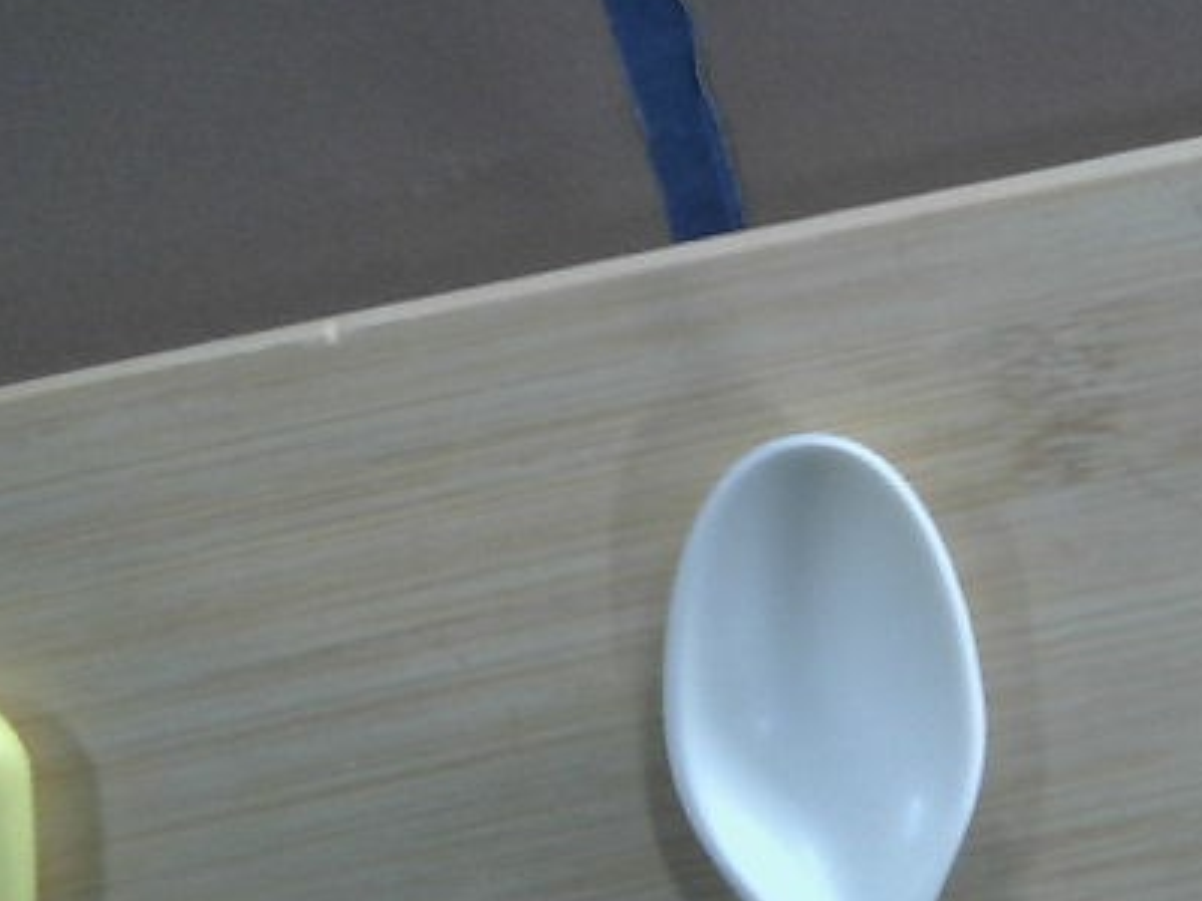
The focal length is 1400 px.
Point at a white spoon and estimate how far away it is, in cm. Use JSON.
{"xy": [817, 679], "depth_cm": 14.9}
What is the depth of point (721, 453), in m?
0.15
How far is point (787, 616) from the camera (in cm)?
14.9
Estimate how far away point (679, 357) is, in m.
0.15
